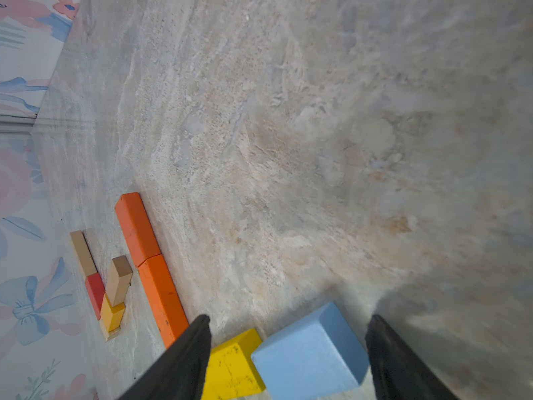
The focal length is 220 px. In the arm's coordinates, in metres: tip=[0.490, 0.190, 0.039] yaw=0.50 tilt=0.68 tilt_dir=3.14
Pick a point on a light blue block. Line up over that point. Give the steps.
Light blue block: pixel (310, 353)
Where the gripper would land: (307, 312)
Gap right in the image: about 0.005 m
Gap up in the image: about -0.014 m
Image right, in the arm's axes = (cos(yaw), sin(yaw)) = (cos(0.50), sin(0.50)) = (0.878, 0.479)
Image up, in the arm's axes = (-sin(yaw), cos(yaw)) = (-0.479, 0.878)
Move = gap right * image right + gap up * image up = 0.005 * (0.878, 0.479) + (-0.014) * (-0.479, 0.878) = (0.011, -0.010) m
Target = tip + move = (0.490, 0.190) + (0.011, -0.010) = (0.501, 0.180) m
Length of the move = sqrt(0.011^2 + (-0.010)^2) = 0.015 m
Already lined up (within 0.02 m)? 0.015 < 0.02, so yes
